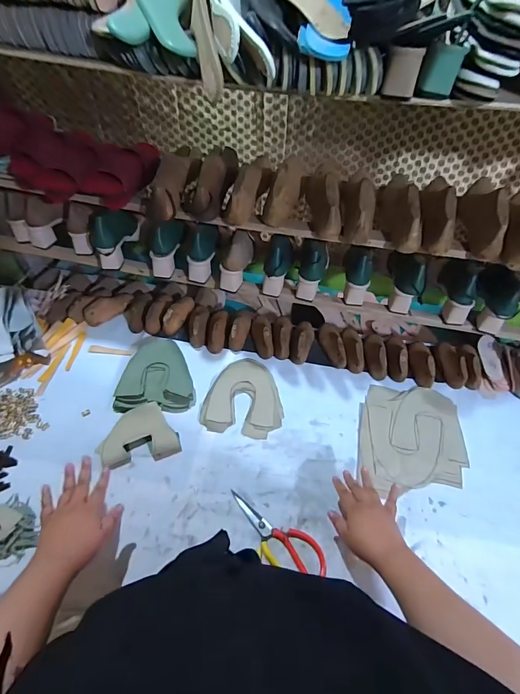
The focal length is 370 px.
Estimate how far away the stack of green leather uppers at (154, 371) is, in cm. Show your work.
Endpoints: (113, 393), (195, 394)
Real size ≈ 19.2 cm
Size in the image = sqrt((195 - 113)^2 + (394 - 393)^2) = 82 px
Distance = focal length * real size / size in the image = 370 * 19.2 / 82 = 86.6 cm
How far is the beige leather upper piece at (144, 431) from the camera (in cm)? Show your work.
Endpoints: (100, 459), (178, 434)
Real size ≈ 17.1 cm
Size in the image = sqrt((178 - 100)^2 + (459 - 434)^2) = 82 px
Distance = focal length * real size / size in the image = 370 * 17.1 / 82 = 77.2 cm
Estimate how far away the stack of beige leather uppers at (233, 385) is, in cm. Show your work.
Endpoints: (200, 412), (283, 412)
Real size ≈ 19.0 cm
Size in the image = 283 - 200 = 83 px
Distance = focal length * real size / size in the image = 370 * 19.0 / 83 = 84.7 cm
